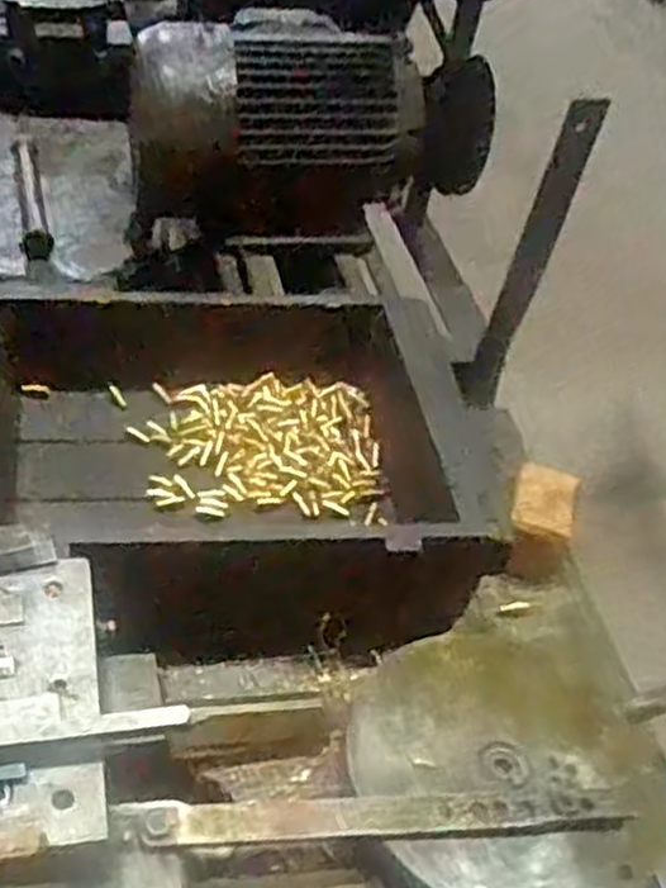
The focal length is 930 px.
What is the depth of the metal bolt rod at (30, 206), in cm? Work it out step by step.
Edges: (25, 135), (38, 263)
True span ≈ 12.9 cm
Span in pixels = √((38 − 25)² + (263 − 135)²) = 129 px
Depth = focal length × true span ÷ span in pixels = 930 × 12.9 ÷ 129 = 93.0 cm
